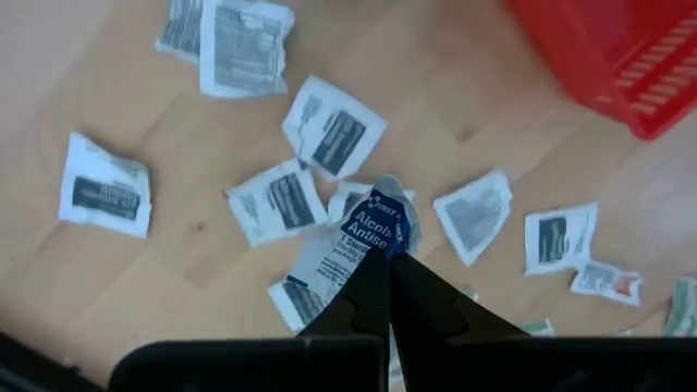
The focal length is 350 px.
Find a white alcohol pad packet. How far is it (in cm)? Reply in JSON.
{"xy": [274, 203], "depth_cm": 22.2}
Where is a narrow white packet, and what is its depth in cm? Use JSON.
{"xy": [245, 26], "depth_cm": 18.0}
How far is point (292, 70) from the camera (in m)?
0.202
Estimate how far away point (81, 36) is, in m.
0.184
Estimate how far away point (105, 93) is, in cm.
19.3
